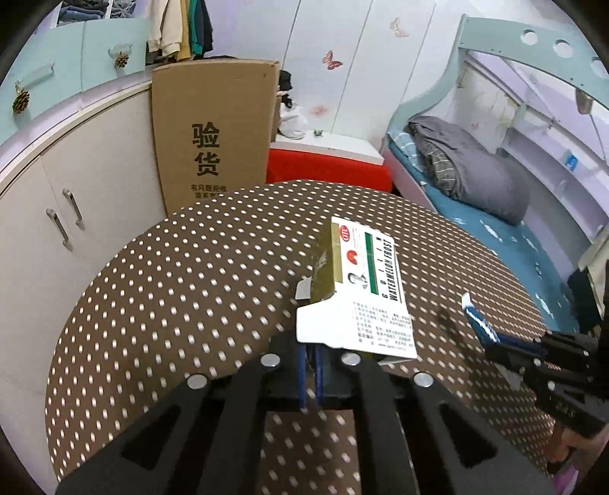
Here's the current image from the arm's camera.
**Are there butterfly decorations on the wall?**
Yes, there are butterfly decorations on the pale wall.

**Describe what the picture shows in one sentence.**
A black gripper holds a small open carton above a brown polka-dot surface in a bedroom, with a bed, cabinets and a large cardboard box in the background.

**How far into the scene is the surface at [475, 247], counting from the camera? (in cm)**
27.4 cm

**Give me the range from the camera to the surface at [208, 206]. (in cm)**
22.0 cm

**The spot at [358, 294] — depth? (in cm)**
10.4 cm

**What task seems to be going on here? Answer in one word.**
Grasping

